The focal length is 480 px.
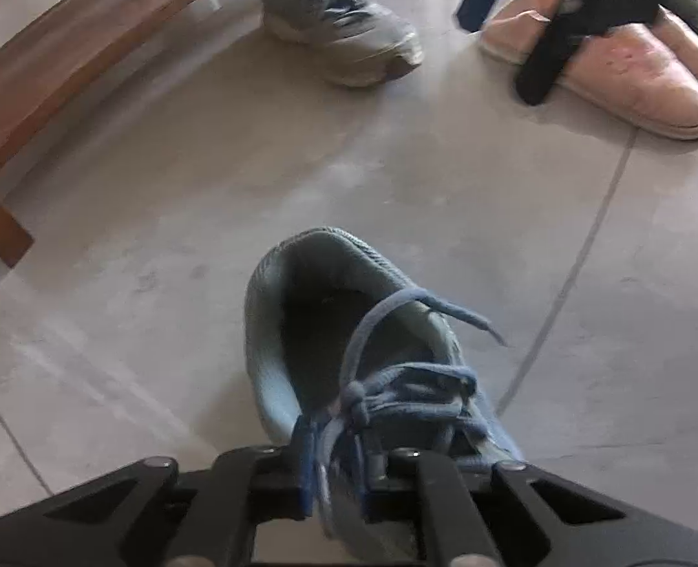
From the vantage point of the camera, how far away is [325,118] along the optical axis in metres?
0.37

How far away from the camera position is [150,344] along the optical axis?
275mm

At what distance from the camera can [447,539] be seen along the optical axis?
6.4 centimetres

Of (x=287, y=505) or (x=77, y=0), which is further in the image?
(x=77, y=0)

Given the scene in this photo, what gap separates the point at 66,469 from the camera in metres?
0.24

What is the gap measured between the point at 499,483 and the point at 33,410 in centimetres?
30.1

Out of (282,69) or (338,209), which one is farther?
(282,69)

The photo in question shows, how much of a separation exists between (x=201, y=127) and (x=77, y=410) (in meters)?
0.25

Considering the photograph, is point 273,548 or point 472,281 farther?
point 472,281

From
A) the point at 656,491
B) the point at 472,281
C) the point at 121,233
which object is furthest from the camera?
the point at 121,233

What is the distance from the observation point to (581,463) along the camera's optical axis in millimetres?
207

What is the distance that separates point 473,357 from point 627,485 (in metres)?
0.11

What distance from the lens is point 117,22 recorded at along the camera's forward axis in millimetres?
341

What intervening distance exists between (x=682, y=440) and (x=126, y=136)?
489 mm

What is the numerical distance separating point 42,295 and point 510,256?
13.02 inches

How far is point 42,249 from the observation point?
1.116 ft

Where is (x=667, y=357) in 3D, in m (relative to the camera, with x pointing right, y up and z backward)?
(0.182, -0.038, -0.229)

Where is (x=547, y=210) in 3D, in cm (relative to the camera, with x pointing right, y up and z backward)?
(12.9, 4.9, -29.2)

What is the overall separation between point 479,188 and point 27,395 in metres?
0.34

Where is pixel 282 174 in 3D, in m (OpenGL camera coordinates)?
(-0.047, 0.078, -0.337)

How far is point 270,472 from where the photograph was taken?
9.1cm

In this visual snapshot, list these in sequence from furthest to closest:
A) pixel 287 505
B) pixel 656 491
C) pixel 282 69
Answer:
pixel 282 69, pixel 656 491, pixel 287 505

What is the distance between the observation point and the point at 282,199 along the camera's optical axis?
0.32m
